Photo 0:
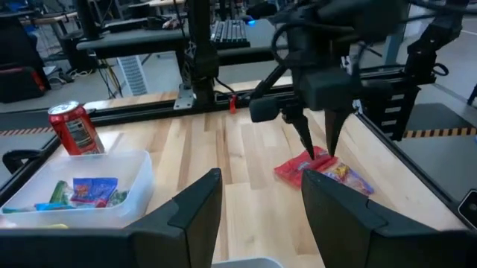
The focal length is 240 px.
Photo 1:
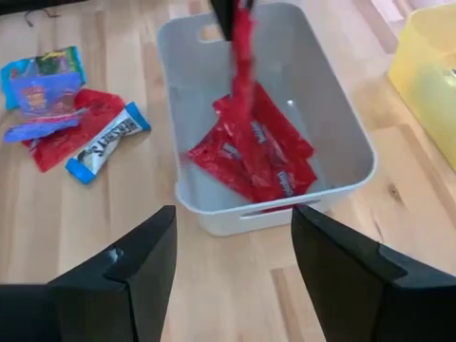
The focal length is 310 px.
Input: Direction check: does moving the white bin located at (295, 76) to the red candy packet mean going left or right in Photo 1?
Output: Left
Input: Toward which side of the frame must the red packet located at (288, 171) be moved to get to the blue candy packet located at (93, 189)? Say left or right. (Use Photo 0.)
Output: Left
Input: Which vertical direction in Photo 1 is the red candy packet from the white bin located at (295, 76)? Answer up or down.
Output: Down
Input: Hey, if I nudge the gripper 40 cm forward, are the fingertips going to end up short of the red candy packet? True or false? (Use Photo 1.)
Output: False
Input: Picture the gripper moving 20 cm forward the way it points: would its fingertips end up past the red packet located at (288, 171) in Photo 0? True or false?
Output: False
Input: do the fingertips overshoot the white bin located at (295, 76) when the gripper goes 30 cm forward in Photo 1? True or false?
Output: True
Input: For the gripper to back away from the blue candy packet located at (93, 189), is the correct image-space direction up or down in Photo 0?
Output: Up
